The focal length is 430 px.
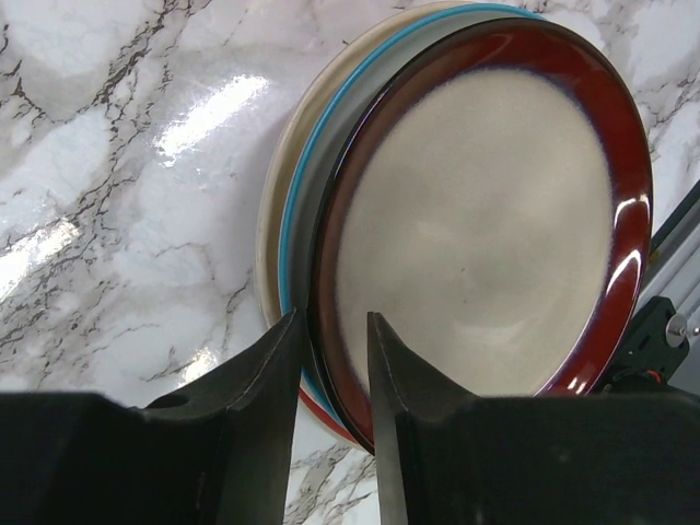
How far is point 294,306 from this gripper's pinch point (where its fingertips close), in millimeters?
15

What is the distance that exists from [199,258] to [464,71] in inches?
5.67

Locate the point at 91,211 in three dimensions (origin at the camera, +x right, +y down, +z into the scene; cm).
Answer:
(-11.5, -2.5, 18.6)

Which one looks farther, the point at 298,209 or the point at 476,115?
the point at 476,115

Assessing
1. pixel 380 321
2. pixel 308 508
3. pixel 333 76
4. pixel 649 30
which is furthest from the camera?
pixel 649 30

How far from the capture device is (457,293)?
0.193 m

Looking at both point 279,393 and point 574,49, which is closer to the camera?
point 279,393

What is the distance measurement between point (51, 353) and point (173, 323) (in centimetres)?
5.1

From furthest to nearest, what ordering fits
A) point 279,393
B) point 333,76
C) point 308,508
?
point 308,508
point 333,76
point 279,393

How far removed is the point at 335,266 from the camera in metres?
0.158

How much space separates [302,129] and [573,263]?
16.1 centimetres

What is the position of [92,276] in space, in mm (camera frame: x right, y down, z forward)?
(-116, 4, 189)

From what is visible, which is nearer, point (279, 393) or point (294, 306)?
point (279, 393)

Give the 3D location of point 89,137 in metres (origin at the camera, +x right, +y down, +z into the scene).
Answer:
(-0.114, -0.056, 0.182)

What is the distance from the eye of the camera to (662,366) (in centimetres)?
36.5

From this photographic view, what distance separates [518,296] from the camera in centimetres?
21.1

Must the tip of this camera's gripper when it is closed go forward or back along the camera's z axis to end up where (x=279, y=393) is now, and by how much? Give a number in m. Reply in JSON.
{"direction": "back", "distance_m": 0.047}

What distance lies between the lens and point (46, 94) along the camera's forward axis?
0.174 meters

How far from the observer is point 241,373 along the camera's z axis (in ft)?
0.298

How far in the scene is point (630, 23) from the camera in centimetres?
30.9

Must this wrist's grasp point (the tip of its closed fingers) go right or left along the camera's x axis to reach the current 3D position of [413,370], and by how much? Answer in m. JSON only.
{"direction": "right", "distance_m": 0.020}

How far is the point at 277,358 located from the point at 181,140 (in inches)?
5.53

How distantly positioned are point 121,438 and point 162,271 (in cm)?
17.5

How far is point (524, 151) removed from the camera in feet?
0.634

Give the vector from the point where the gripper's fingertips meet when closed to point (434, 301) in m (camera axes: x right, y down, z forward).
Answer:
(0.042, -0.004, 0.039)

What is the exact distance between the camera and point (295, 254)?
0.149m

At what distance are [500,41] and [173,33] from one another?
0.463ft
